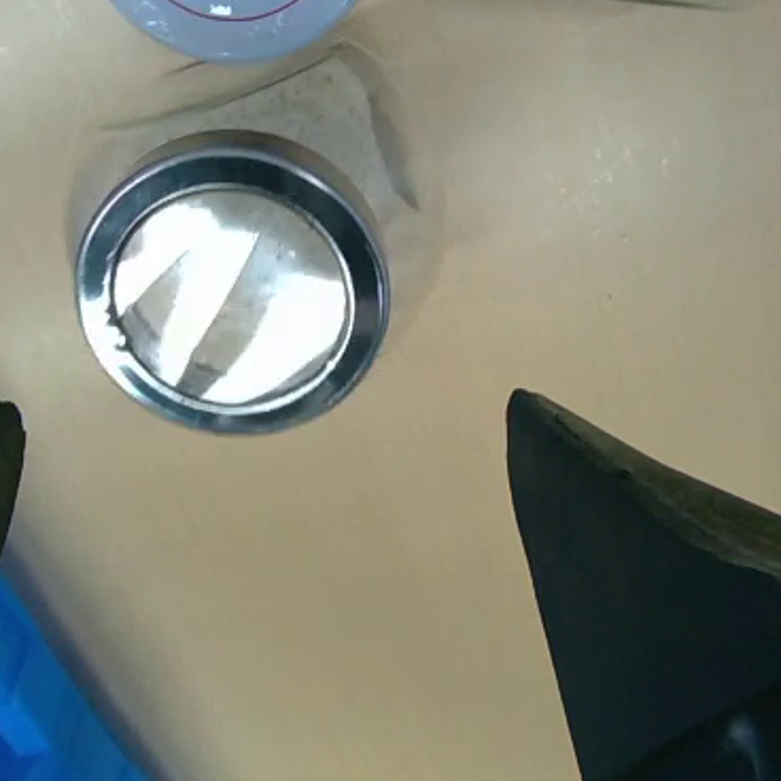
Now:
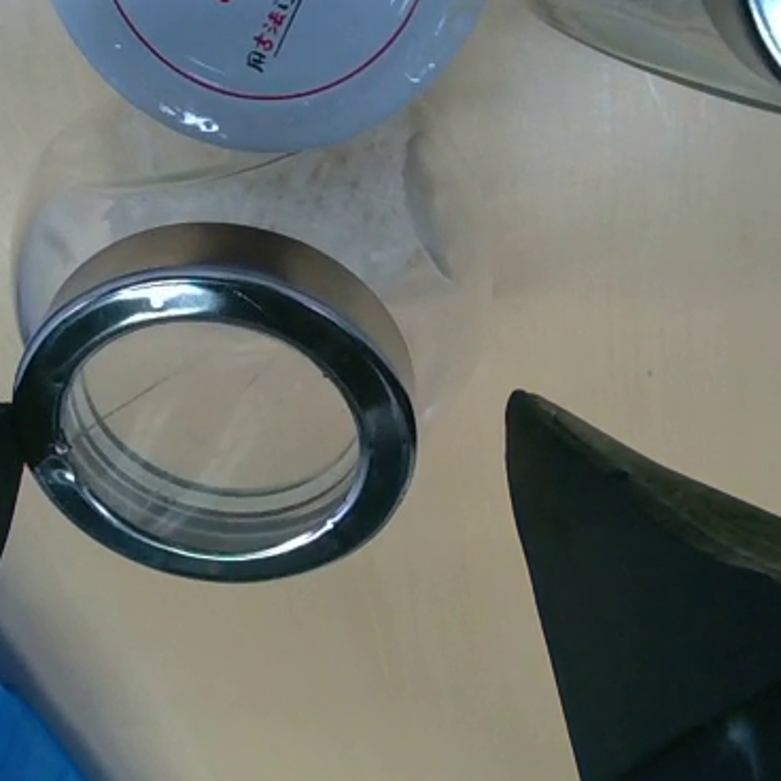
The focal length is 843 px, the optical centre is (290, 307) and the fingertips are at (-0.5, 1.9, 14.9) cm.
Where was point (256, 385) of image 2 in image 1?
[261, 252]
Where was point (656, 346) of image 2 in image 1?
[610, 271]
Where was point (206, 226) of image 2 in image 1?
[211, 132]
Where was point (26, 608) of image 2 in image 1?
[82, 599]
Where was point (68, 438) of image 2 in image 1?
[119, 310]
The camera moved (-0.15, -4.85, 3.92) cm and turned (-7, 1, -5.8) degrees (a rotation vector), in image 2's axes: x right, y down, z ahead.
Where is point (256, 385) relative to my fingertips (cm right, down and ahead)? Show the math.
Same point in image 1: (261, 252)
Lens distortion: small
Without the rotation = (261, 252) rotated by (7, -1, 5.8) degrees = (257, 144)
Shift in y = 144 - 385 = -241 px
Pixels from centre = 144 - 307 = -163 px
Depth = (focal length * move down - pixels from centre * move ahead) / shift = (843 * (-4.85) - (-163) * 3.92) / (-241) = (-4088.55 - (-638.96)) / (-241) = -3449.59 / (-241) = 14.3 cm
Right of the camera = (x - centre x) * depth / focal length = (256 - 290) * 14.3 / 843 = -0.6 cm
Down from the camera = (y - centre y) * depth / focal length = (385 - 307) * 14.3 / 843 = 1.3 cm
Offset = (right, down, depth) - fingertips = (-0.6, 1.3, 14.3) - (-0.5, 1.9, 14.9) = (-0.1, -0.6, -0.6) cm
Between the fingers? yes
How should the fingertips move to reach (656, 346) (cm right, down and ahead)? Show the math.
Same point in image 1: (610, 271)
Lens distortion: small
Without the rotation = (610, 271) rotated by (7, -1, 5.8) degrees = (604, 200)
Shift in y = 200 - 346 = -146 px
Pixels from centre = 200 - 307 = -107 px
Depth = (focal length * move down - pixels from centre * move ahead) / shift = (843 * (-4.85) - (-107) * 3.92) / (-146) = (-4088.55 - (-419.44)) / (-146) = -3669.11 / (-146) = 25.1 cm
Right of the camera = (x - centre x) * depth / focal length = (656 - 290) * 25.1 / 843 = 10.9 cm
Down from the camera = (y - centre y) * depth / focal length = (346 - 307) * 25.1 / 843 = 1.2 cm
Offset = (right, down, depth) - fingertips = (10.9, 1.2, 25.1) - (-0.5, 1.9, 14.9) = (11.4, -0.7, 10.2) cm
Between the fingers? no
